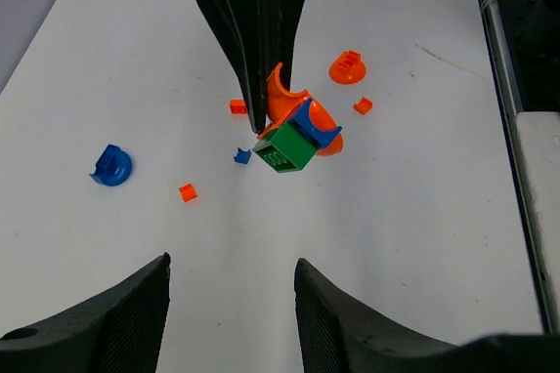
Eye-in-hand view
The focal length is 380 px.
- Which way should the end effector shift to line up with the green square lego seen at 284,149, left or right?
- right
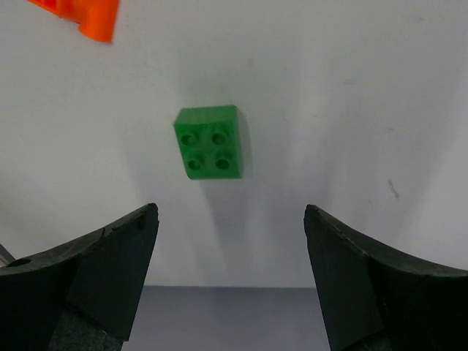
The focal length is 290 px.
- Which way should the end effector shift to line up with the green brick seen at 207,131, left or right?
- left
